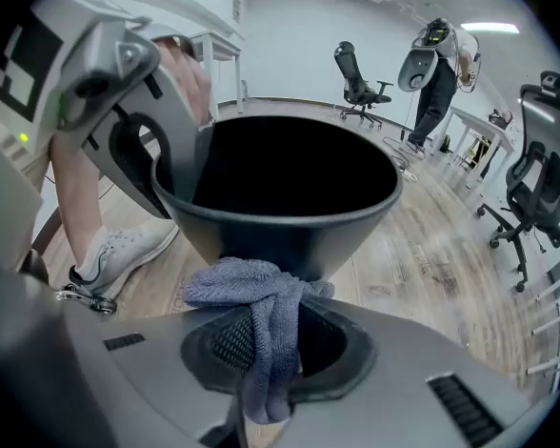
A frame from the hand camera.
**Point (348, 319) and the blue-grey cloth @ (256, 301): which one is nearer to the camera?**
That would be point (348, 319).

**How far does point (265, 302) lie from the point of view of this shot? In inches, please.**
3.2 inches from the camera.

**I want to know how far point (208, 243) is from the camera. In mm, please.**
It's roughly 78 millimeters from the lens.

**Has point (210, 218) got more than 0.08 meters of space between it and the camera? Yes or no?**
No

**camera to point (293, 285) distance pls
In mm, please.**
93 millimeters from the camera.

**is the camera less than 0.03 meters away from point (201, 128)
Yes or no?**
No

